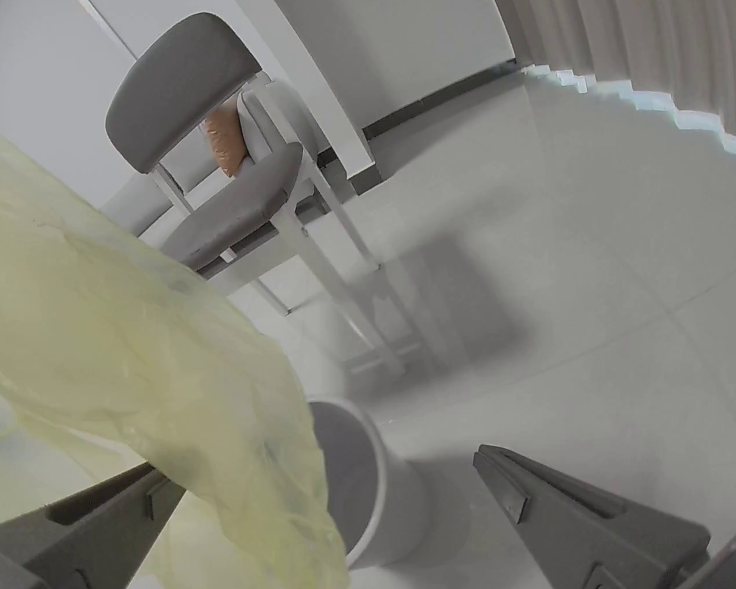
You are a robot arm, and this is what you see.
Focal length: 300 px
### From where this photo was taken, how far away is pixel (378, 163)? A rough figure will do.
147 centimeters.

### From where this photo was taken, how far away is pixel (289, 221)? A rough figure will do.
37 centimeters.

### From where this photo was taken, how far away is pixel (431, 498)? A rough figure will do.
42 centimeters.

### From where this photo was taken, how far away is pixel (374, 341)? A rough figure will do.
54 centimeters.

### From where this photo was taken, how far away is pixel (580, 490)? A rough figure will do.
6 centimeters.

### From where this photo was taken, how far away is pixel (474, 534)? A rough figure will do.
36 centimeters.

